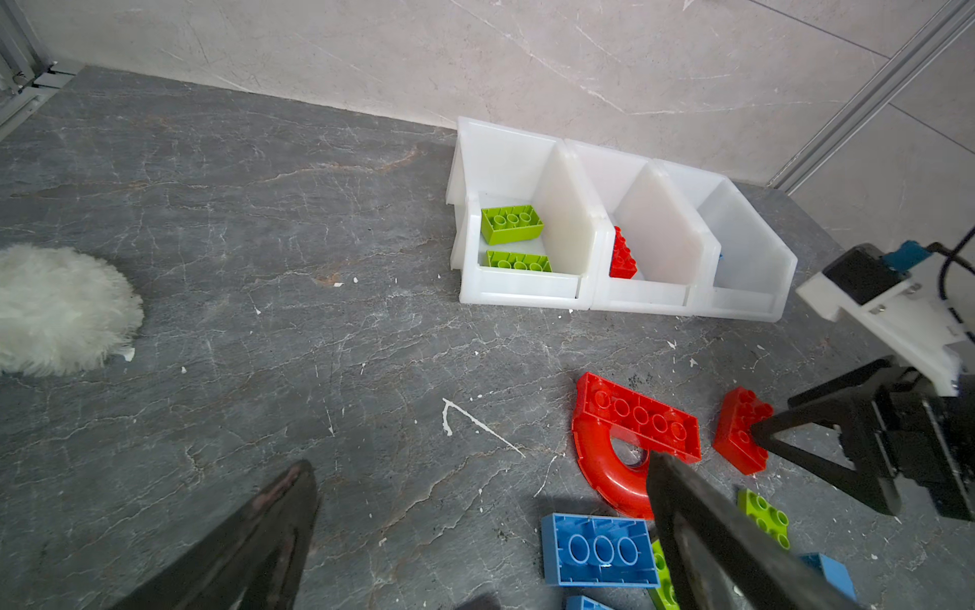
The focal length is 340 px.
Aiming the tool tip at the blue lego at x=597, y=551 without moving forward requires 69 mm right and 139 mm down.
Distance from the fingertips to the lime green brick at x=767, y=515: 286 mm.
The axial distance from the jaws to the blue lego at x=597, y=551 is 57 mm.
